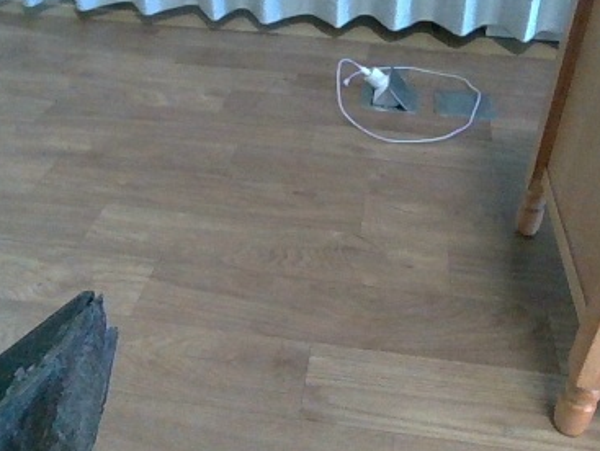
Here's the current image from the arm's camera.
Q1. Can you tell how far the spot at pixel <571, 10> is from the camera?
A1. Its depth is about 78.8 centimeters.

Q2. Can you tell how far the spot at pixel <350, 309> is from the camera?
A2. Its depth is about 89.0 centimeters.

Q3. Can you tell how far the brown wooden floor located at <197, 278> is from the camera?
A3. Its depth is about 93.0 centimeters.

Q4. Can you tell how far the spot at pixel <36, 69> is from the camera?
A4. Its depth is about 144.5 centimeters.

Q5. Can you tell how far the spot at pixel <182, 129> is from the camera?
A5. Its depth is about 125.5 centimeters.

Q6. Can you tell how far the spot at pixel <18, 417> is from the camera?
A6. Its depth is about 7.4 centimeters.

